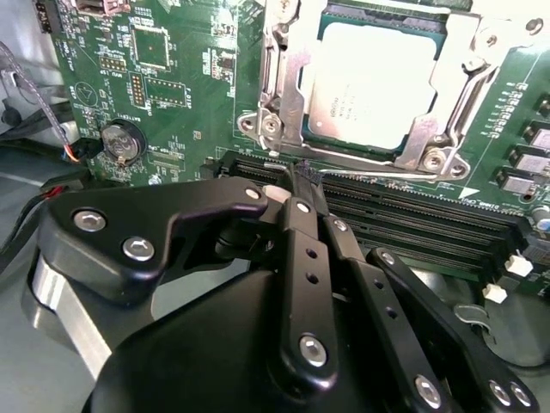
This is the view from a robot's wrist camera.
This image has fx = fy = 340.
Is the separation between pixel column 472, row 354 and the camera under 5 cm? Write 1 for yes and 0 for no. 0
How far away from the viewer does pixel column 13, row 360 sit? The depth is 13.3 cm.
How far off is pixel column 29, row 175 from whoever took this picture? Pixel column 29, row 175 sits about 21.2 cm away.
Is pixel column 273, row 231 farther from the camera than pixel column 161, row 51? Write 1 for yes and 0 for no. 0
